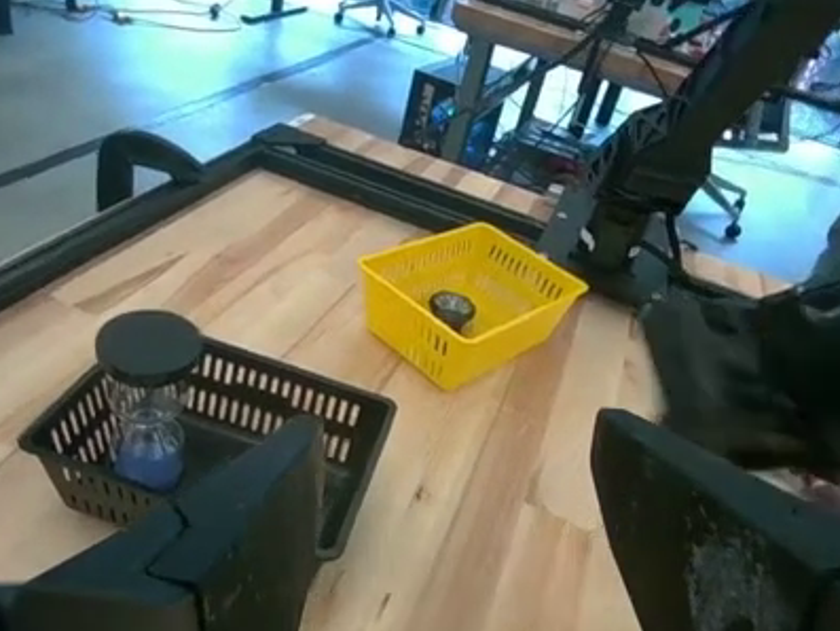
How big is the sideways gap from the hand to the dark cap @ (149, 344), and which way (centimetres)?
Looks like 12.4 cm to the left.
I need to line up with the black basket @ (246, 390). How far sideways (centimetres)?
10.2 cm to the left, more or less.
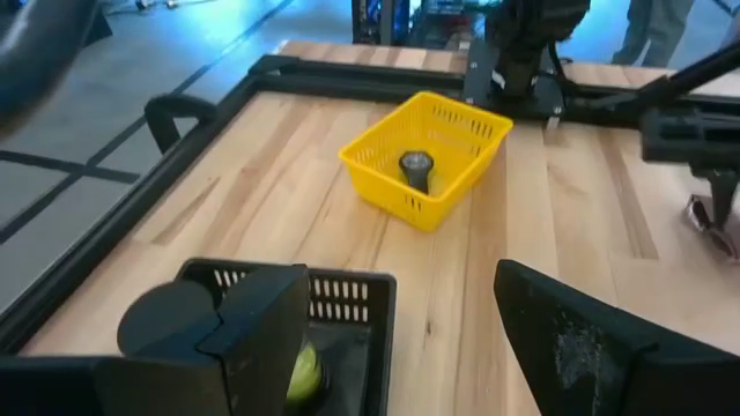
How big is the sideways gap from the hand to the yellow bin @ (435, 125), and which way (centimetres)?
Looks like 6.3 cm to the right.
